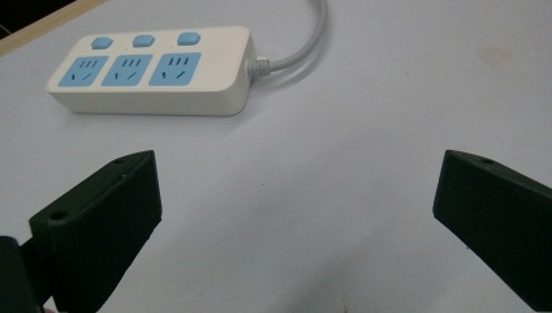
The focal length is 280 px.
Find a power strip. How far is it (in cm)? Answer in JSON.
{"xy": [152, 72], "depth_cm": 21.3}
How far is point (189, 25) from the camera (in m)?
0.287
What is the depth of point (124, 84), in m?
0.211
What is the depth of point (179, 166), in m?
0.202
